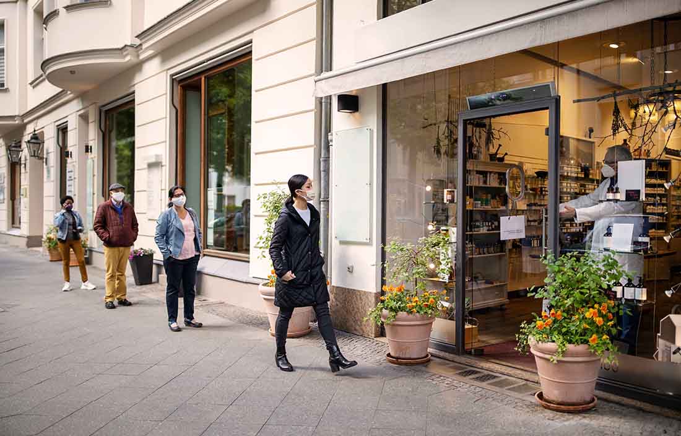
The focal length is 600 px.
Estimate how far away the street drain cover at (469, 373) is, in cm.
556.2
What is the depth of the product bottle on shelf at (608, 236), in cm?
545.3
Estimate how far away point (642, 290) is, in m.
5.137
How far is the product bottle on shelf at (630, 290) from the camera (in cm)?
514.5
